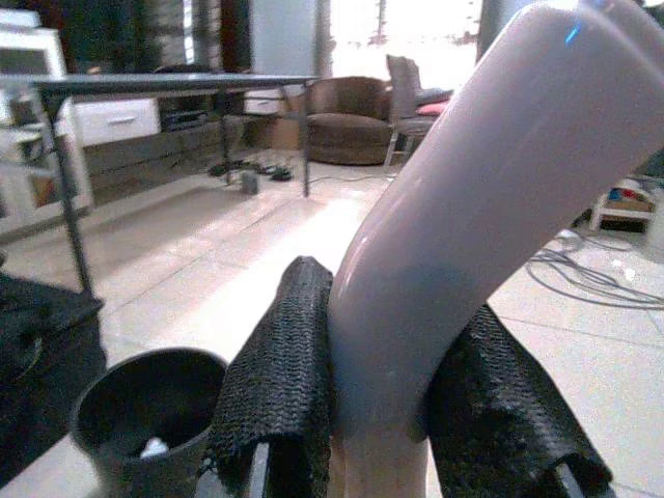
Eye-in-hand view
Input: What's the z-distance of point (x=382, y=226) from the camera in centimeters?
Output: Depth: 6.6 centimetres.
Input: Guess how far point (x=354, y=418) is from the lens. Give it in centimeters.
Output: 7.1 centimetres.
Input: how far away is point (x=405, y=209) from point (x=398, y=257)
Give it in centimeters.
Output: My estimate is 0.7 centimetres.
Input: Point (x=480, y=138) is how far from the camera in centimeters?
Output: I'd estimate 5.9 centimetres.
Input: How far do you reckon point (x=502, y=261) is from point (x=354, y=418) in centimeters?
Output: About 3.6 centimetres apart.
